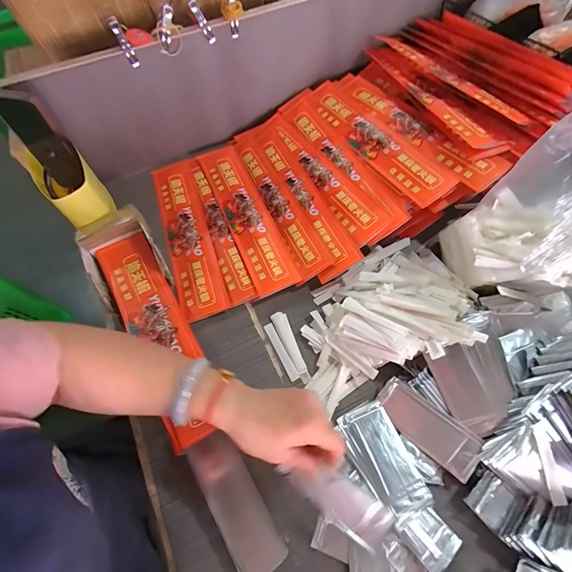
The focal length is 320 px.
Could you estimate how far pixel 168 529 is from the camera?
1.223ft

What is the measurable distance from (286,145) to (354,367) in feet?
1.374

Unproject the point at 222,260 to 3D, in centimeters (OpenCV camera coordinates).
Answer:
(-10.5, -4.3, 52.7)

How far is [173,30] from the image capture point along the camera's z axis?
0.477m

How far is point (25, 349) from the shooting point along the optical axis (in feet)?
0.872

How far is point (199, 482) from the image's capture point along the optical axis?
0.390 m

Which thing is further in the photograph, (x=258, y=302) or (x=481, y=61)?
(x=481, y=61)

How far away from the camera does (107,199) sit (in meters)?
0.502

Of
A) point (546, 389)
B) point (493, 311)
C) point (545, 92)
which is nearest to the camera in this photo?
point (546, 389)

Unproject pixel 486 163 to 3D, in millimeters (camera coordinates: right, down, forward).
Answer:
(303, -185, 484)

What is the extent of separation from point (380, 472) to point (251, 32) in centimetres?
66.6

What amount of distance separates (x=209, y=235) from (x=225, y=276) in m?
0.091

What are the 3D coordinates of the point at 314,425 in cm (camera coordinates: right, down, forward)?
(2.6, 12.9, 29.5)

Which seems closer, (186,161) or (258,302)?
(258,302)

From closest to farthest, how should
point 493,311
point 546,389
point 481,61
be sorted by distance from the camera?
1. point 546,389
2. point 493,311
3. point 481,61

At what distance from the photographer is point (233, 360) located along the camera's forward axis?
46.1 centimetres

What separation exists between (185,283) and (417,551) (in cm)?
45.5

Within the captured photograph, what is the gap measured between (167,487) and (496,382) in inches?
16.43

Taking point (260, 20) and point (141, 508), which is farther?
point (260, 20)

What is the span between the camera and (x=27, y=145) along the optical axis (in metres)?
0.491

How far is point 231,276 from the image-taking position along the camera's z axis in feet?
1.687

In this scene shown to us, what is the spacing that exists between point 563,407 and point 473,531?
0.174 metres

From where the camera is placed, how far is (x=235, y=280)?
0.510 meters
